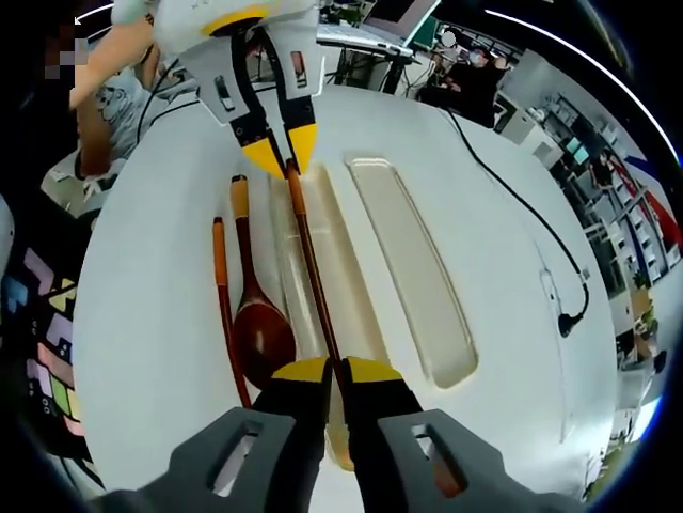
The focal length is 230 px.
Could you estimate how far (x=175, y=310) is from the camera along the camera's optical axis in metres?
0.131

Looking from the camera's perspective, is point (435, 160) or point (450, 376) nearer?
point (450, 376)

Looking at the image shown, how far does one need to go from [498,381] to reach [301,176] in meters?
0.275

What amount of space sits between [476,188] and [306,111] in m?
0.269

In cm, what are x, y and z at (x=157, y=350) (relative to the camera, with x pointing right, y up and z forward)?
(-13.1, -6.9, 11.3)

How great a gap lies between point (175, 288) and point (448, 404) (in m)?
0.232

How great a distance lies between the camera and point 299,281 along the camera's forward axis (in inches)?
6.33

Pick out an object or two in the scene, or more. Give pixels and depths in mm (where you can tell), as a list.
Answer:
- case (342,267): 172 mm
- black cable (512,192)
- spoon (261,331): 127 mm
- person (107,75)
- plug (569,320)
- lid (411,267): 186 mm

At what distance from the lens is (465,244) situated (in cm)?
21.6

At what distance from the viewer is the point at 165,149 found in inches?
8.00

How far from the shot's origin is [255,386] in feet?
0.363

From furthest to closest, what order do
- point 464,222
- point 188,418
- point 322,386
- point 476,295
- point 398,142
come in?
point 398,142 > point 464,222 > point 476,295 > point 188,418 > point 322,386

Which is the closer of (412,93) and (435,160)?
(435,160)

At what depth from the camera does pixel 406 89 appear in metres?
1.322

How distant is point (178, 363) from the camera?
0.114 m

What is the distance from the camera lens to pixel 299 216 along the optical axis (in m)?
0.166

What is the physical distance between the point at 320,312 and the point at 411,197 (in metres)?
0.155

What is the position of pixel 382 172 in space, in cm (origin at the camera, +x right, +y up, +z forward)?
(5.0, 9.3, 23.8)
